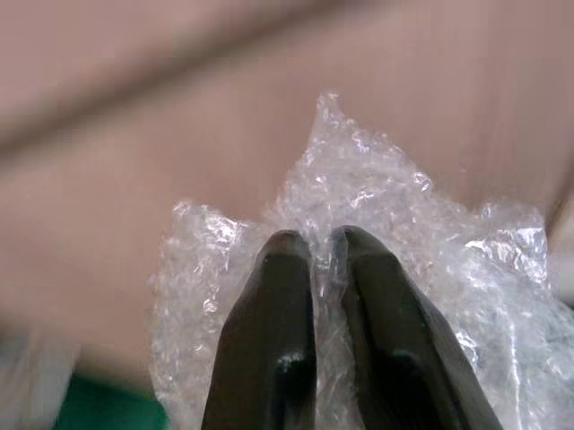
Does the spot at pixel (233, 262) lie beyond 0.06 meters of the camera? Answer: yes
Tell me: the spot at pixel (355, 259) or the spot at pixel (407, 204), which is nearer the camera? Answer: the spot at pixel (355, 259)
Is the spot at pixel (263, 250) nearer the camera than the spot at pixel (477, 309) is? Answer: yes
